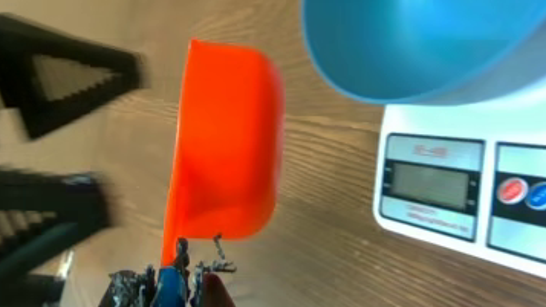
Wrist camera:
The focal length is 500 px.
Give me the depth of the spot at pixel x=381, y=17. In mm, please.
321mm
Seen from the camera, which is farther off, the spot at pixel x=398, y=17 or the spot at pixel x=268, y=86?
the spot at pixel x=398, y=17
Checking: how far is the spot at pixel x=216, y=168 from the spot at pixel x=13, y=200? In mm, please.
62mm
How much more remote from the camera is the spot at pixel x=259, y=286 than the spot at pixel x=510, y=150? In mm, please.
174mm
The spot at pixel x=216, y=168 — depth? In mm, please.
130mm
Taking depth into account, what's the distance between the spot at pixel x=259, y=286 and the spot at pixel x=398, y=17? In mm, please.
259mm
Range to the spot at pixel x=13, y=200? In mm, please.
136mm
